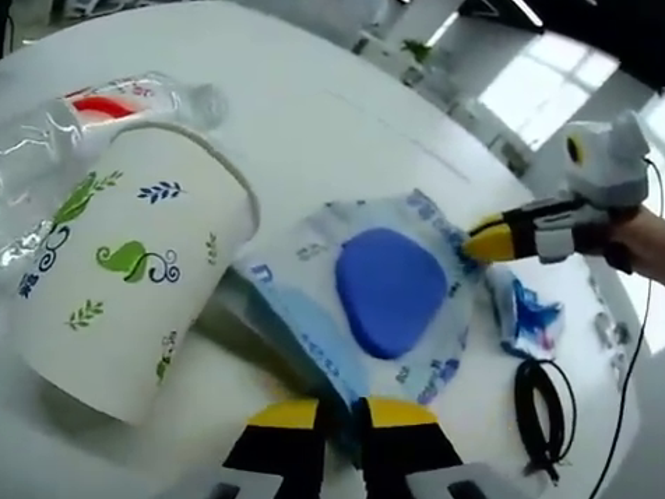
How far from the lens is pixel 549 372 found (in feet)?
0.84

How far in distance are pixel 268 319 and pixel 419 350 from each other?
9.5 cm

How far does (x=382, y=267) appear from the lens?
18.3 centimetres

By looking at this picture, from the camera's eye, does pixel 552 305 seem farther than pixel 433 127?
No

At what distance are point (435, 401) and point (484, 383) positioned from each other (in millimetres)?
62

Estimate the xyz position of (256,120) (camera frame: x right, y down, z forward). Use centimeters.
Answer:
(-6.7, -11.5, 24.0)

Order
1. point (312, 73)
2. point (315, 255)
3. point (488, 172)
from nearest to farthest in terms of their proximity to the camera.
1. point (315, 255)
2. point (312, 73)
3. point (488, 172)

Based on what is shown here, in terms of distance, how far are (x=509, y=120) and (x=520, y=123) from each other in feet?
0.67

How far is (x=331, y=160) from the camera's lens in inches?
10.22

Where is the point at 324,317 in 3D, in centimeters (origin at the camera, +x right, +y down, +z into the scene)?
(-0.4, 3.2, 13.8)

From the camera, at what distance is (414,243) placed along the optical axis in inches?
8.63

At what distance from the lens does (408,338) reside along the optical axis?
0.16m

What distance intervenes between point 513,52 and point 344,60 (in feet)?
14.57

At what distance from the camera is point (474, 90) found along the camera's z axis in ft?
12.30

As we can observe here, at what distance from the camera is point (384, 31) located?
4066 millimetres

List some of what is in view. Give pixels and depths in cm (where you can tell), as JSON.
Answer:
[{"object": "red label", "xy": [105, 108], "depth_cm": 8.6}, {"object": "small blue-and-white wrapper", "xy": [524, 320], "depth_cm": 25.5}, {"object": "coiled black cable", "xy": [537, 404]}]

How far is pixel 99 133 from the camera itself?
0.275 ft

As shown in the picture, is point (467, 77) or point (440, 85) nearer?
point (440, 85)
